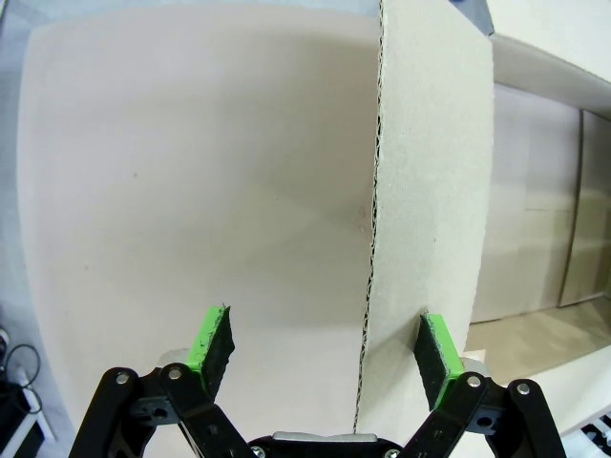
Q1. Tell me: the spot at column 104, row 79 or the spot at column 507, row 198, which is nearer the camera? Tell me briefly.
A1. The spot at column 104, row 79 is in front.

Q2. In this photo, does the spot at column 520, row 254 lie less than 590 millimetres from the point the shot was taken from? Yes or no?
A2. Yes.

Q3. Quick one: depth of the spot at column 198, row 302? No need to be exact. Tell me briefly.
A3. Somewhere near 289 millimetres.

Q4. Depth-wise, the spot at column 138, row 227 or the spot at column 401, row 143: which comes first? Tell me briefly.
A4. Looks like the spot at column 401, row 143.

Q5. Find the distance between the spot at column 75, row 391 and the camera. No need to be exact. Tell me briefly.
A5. I'd say 294 millimetres.

